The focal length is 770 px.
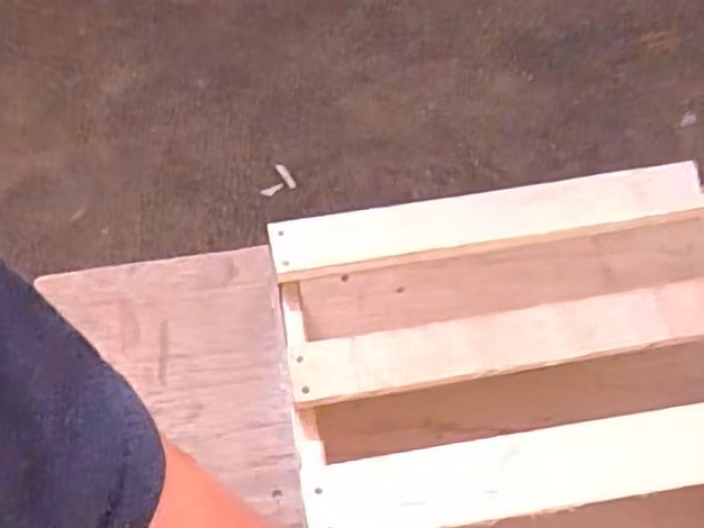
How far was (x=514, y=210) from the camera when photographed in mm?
547

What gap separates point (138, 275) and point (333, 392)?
0.216 meters

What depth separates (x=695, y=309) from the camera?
52.4 cm

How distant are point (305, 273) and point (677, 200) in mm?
266

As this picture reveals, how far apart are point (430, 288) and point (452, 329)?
0.389ft

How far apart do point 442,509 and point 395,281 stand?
209mm

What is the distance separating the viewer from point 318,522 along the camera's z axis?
0.460m

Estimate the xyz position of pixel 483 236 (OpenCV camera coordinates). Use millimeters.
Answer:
(91, -19, 546)

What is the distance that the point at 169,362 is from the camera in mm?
592

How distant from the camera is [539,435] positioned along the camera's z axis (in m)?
0.488

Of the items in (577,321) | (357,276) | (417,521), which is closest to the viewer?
(417,521)

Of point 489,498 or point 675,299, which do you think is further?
point 675,299

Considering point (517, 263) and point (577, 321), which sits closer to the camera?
point (577, 321)

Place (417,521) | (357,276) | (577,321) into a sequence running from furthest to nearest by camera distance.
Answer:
(357,276) > (577,321) > (417,521)

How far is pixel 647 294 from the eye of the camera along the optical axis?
1.716 feet

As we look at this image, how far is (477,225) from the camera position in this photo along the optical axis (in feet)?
1.792

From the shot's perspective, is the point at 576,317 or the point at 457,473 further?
the point at 576,317

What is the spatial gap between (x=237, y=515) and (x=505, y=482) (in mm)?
226

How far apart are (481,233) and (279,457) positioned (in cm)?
22.0

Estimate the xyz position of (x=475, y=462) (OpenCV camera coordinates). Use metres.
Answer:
(0.076, 0.123, 0.478)

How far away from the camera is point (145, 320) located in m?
0.604

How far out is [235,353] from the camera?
597 millimetres

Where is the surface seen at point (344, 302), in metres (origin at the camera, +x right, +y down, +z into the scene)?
(-0.006, 0.031, 0.621)
